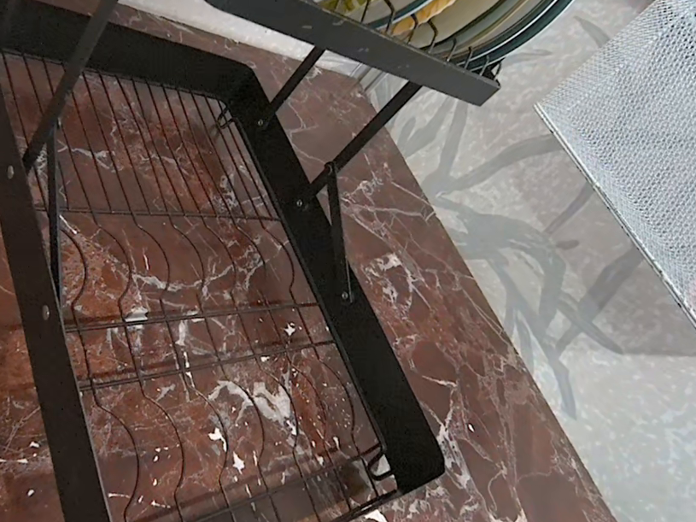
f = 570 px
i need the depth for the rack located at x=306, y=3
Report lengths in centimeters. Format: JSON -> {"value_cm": 25.9}
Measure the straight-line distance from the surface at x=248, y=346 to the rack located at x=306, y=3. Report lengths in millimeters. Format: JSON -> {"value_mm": 290}
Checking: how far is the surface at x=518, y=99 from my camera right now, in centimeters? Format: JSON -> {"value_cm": 89.4}
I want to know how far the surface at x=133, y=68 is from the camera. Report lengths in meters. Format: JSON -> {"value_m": 0.512}
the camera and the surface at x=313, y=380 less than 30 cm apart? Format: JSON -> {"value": false}
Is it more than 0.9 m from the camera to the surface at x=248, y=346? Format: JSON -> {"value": false}
